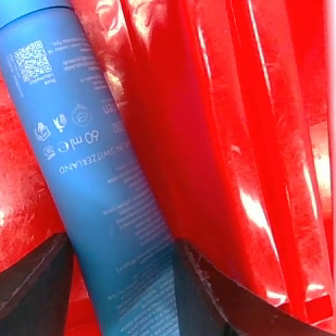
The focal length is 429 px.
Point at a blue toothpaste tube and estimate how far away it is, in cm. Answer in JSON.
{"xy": [89, 171], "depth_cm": 12.6}
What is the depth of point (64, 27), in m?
0.124
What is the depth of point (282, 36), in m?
0.090
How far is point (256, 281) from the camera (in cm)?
10.7
